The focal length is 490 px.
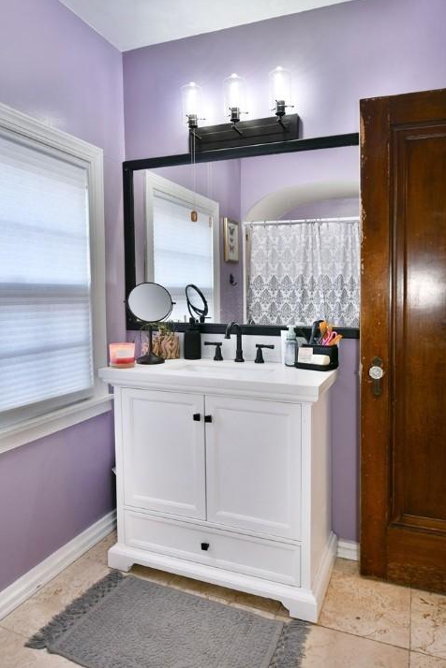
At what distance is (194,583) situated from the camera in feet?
7.05

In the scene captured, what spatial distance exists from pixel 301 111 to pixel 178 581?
225 centimetres

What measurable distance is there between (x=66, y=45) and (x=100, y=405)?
173cm

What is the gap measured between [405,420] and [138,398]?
116cm

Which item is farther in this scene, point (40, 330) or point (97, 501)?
point (97, 501)

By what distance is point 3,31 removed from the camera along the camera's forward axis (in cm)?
196

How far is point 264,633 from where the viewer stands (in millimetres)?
1813

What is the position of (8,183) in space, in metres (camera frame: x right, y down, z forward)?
(-0.86, -0.60, 1.99)

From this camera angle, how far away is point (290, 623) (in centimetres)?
188

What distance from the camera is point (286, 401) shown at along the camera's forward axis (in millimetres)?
1886

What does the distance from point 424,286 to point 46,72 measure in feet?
6.15

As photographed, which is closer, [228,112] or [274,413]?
[274,413]

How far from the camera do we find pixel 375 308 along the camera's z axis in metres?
2.08

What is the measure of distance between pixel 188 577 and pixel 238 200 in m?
1.79

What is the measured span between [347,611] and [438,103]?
205 centimetres

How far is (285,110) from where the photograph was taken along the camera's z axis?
7.67 ft

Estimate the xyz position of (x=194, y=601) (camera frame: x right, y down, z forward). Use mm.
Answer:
(-118, 1104, 2009)

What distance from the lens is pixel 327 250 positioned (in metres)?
2.32

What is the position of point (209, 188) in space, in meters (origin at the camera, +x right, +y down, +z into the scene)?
(-0.07, -0.75, 2.55)

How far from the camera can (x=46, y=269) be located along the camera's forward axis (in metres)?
2.18
